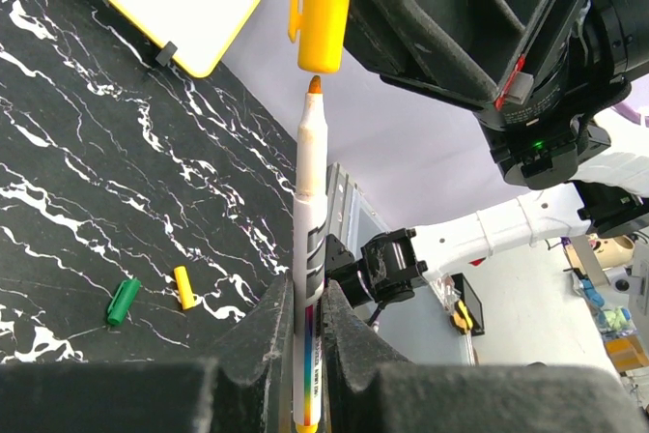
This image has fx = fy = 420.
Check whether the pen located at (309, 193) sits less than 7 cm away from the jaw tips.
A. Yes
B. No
A. Yes
